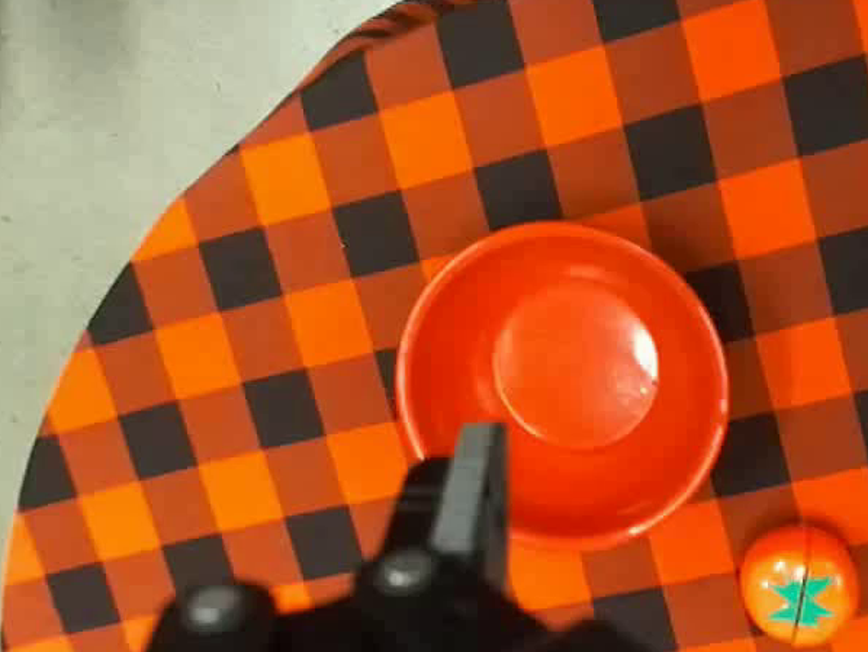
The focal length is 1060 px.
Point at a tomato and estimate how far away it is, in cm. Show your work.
Position in the image: (801, 585)
Endpoints: (786, 525), (811, 646)
Size in the image = sqrt((811 - 786)^2 + (646 - 525)^2) = 124 px
Actual size ≈ 6.2 cm
Distance from the camera = focal length * actual size / size in the image = 1060 * 6.2 / 124 = 53.0 cm
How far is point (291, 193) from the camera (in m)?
0.588
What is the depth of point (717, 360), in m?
0.508
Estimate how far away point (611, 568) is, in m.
0.588
